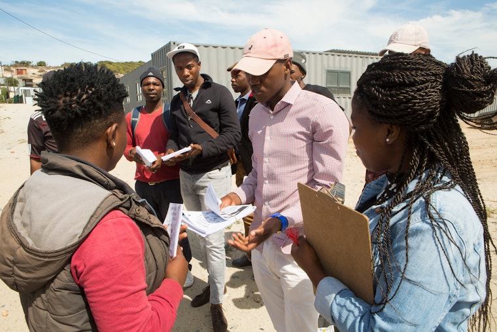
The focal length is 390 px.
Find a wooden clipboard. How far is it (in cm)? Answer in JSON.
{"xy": [339, 239], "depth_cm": 92.8}
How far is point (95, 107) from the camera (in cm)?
95.1
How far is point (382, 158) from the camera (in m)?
0.942
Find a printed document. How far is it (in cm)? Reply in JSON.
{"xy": [214, 215], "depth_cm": 138.1}
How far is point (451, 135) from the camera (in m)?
0.879
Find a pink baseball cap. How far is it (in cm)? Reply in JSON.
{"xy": [264, 52], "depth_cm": 135.0}
